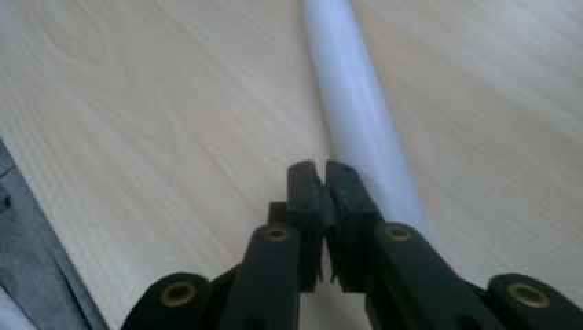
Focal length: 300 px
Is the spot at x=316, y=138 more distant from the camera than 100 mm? yes
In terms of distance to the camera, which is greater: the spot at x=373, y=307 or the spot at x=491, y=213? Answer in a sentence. Out of the spot at x=373, y=307 and the spot at x=491, y=213, the one further from the camera is the spot at x=491, y=213.
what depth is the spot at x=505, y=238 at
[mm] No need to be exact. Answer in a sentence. The depth of the spot at x=505, y=238 is 115 mm.
